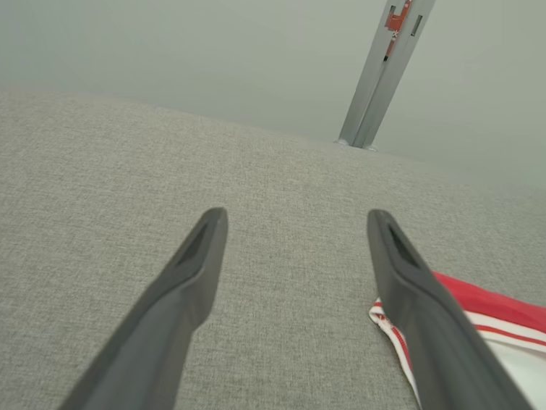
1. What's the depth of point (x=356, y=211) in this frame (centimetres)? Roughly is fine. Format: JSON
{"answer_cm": 30}
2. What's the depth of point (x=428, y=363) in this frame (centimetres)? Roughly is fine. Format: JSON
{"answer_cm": 7}
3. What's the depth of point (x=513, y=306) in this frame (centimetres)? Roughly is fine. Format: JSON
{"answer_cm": 24}
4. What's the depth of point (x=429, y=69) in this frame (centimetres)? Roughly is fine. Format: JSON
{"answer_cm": 64}
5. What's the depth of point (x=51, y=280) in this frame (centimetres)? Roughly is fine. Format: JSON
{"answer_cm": 20}
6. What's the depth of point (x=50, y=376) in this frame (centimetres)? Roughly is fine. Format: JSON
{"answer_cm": 16}
